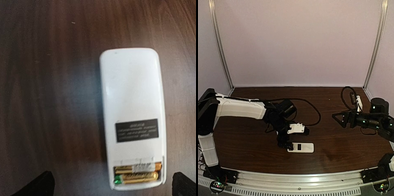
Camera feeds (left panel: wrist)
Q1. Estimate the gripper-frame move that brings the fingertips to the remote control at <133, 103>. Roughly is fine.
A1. From the current fingertip position, the remote control at <133, 103> is reached by moving 2 cm right, 4 cm up and 4 cm forward.

